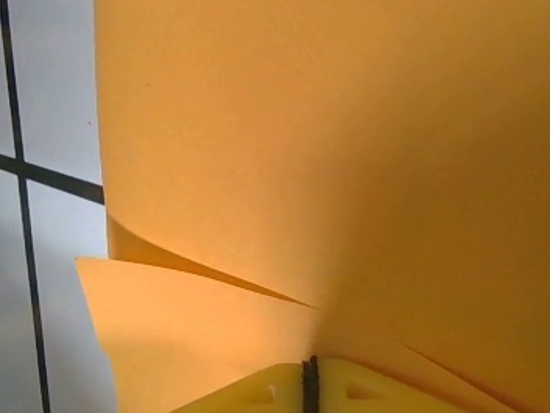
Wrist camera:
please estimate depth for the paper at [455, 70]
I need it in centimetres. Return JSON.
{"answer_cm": 7.0}
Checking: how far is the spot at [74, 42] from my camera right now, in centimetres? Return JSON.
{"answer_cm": 11.9}
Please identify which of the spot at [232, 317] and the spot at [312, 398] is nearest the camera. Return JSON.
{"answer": "spot at [312, 398]"}
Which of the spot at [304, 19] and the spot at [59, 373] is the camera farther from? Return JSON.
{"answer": "spot at [59, 373]"}
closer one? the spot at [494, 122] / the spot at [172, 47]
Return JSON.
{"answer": "spot at [494, 122]"}
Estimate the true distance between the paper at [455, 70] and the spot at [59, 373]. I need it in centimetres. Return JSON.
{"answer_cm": 12.6}
